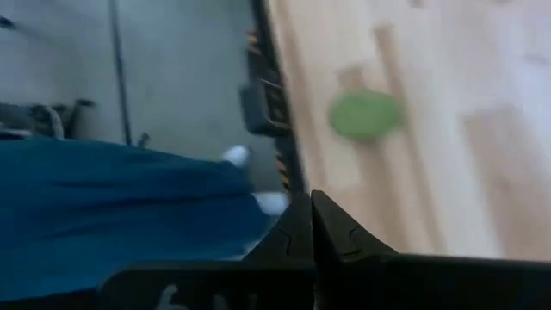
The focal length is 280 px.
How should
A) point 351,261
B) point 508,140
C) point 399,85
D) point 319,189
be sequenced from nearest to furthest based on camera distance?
1. point 351,261
2. point 508,140
3. point 399,85
4. point 319,189

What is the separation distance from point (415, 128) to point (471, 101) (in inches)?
1.78

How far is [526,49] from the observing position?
20.3 cm

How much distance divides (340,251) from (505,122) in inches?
8.62

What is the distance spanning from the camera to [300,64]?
0.292 m

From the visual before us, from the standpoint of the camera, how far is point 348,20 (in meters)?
0.267

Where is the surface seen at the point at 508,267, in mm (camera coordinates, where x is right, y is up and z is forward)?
(28, -14, 34)

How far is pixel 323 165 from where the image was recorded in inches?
10.99

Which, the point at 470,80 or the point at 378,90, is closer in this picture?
the point at 470,80

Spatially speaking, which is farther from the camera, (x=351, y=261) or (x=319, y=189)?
(x=319, y=189)

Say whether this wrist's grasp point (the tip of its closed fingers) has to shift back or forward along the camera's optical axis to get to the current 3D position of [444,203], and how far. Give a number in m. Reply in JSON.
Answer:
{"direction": "forward", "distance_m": 0.119}

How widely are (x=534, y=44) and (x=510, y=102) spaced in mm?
43

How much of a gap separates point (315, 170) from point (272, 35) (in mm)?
157

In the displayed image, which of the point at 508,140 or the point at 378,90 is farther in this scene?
the point at 378,90

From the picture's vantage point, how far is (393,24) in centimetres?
24.8

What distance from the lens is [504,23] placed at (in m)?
0.209

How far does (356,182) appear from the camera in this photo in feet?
0.862

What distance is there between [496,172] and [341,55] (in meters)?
0.165

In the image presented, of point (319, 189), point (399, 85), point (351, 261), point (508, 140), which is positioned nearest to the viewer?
point (351, 261)

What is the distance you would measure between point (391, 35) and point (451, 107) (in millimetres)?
82

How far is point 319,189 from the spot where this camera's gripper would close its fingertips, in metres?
0.175

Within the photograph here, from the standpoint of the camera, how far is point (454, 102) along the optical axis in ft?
0.737

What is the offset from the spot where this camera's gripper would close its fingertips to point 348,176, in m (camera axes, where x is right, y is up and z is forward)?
(0.055, 0.001, 0.158)

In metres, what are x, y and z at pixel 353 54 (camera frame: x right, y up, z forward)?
(0.070, 0.098, 0.265)

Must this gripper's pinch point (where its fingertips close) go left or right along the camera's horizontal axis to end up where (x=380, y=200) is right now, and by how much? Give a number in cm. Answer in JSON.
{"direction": "right", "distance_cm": 8.1}

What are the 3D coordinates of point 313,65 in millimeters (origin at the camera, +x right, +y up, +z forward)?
(34, 94, 285)

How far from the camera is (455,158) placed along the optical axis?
0.224 meters
